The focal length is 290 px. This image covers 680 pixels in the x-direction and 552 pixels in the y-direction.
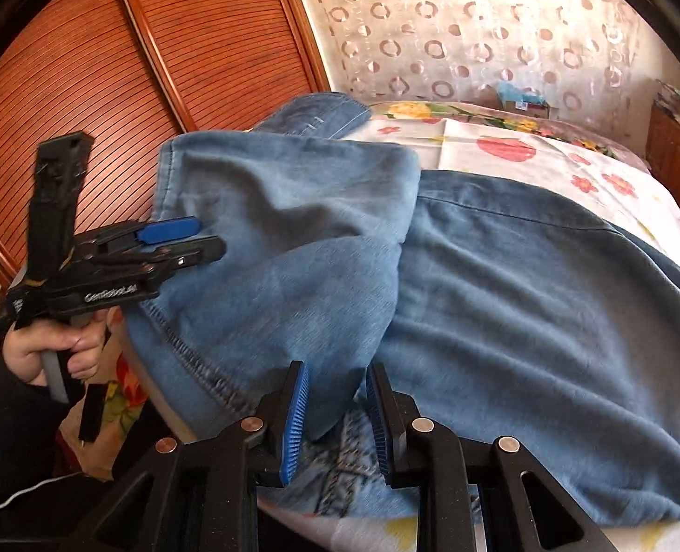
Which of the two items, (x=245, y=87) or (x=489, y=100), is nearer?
(x=245, y=87)

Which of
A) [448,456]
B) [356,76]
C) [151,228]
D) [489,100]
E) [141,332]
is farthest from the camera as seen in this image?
[356,76]

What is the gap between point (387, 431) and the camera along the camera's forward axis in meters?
0.077

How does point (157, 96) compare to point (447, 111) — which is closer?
point (157, 96)

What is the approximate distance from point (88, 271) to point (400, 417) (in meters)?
0.186

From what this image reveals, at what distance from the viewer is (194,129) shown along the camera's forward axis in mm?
771

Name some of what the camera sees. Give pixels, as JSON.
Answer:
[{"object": "slatted wooden panel", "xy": [106, 97]}]

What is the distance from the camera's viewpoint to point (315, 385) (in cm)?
12.7

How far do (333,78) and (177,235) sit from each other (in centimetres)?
237.8

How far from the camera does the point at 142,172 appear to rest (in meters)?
0.690

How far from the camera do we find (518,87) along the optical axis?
131.8 cm

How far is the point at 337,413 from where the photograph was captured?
0.123 metres

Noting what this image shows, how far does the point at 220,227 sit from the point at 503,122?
1285 millimetres

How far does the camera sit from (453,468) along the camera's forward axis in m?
0.057

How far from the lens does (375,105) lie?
4.337ft

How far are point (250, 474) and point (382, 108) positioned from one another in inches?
59.87

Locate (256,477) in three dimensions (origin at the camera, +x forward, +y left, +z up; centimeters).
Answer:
(6.3, 2.2, -5.4)

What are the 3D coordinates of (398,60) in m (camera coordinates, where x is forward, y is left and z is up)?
(1.631, -0.404, 1.524)
